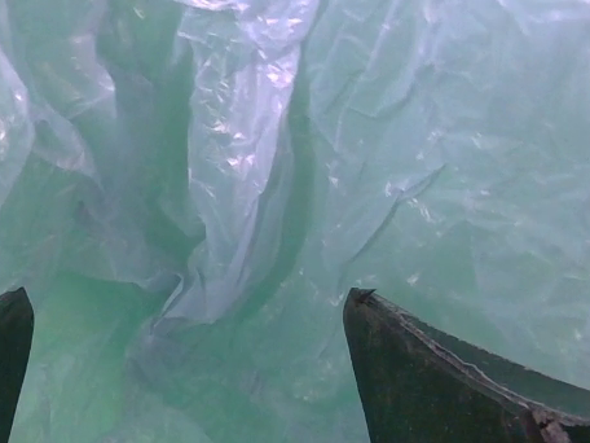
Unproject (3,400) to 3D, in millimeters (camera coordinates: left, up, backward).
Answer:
(66, -41, -116)

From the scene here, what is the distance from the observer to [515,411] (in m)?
0.078

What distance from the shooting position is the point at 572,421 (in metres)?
0.069

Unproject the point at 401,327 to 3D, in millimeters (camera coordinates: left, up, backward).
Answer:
(-21, -21, -118)

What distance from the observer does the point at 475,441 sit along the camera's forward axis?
0.287 ft

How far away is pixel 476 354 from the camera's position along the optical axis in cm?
10.4

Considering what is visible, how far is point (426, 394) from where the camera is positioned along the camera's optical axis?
0.342 ft

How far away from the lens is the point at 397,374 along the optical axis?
11.8 cm

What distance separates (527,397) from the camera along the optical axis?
0.277 feet

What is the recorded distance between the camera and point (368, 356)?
0.448 feet

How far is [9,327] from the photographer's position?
12.1 centimetres

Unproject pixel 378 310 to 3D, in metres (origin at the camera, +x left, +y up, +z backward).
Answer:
(-0.018, -0.020, -0.131)
